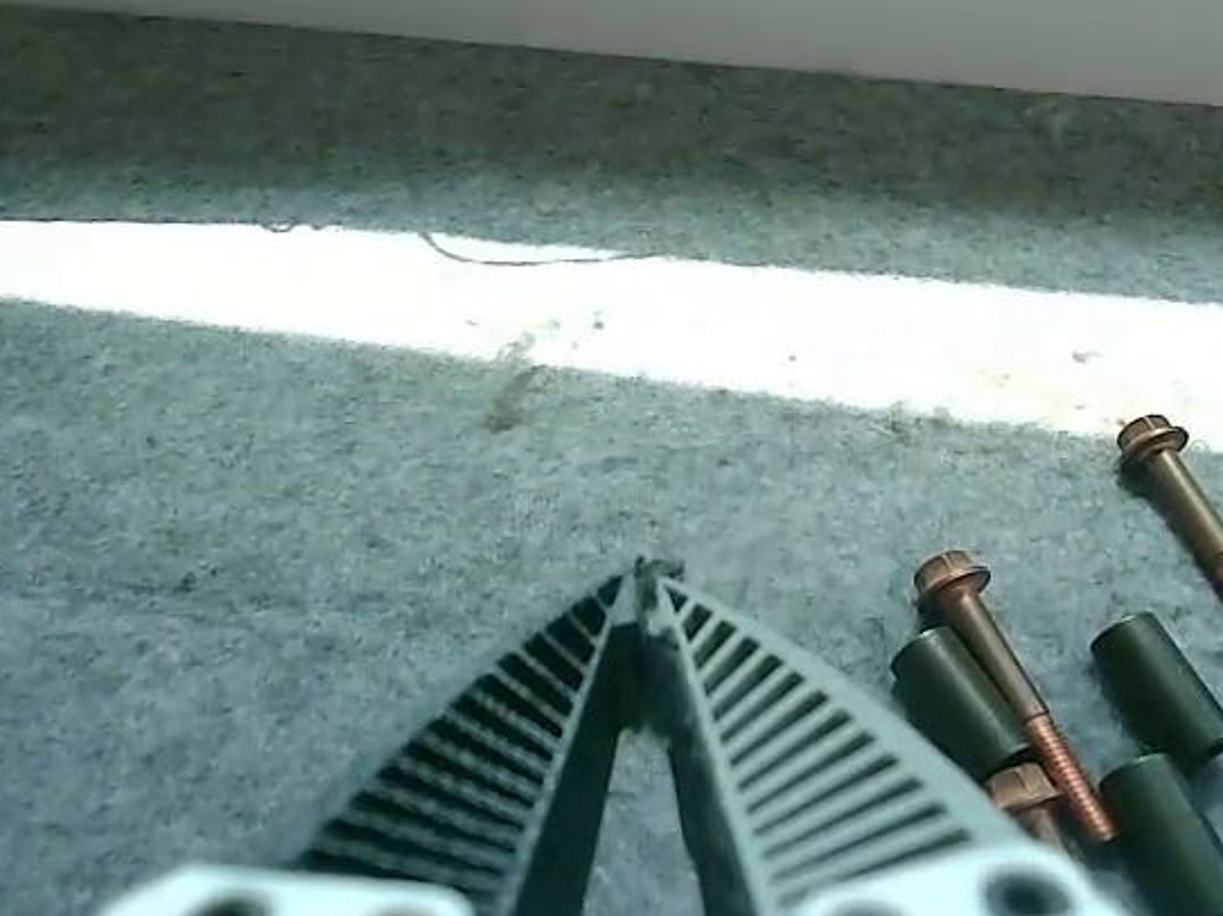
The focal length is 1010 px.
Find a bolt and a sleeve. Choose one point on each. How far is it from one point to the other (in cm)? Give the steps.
Bolt: pixel (1012, 668), depth ≈ 24.3 cm
Sleeve: pixel (1163, 684), depth ≈ 23.8 cm
Gap in the image plane ≈ 3.4 cm
Depth gap = 24.3 - 23.8 = 0.5 cm
Distance = sqrt(gap in the image plane^2 + depth gap^2) = sqrt(3.4^2 + 0.5^2) = 3.4 cm
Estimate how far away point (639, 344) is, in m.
0.327
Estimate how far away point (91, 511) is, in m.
0.272
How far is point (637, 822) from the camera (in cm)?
22.4
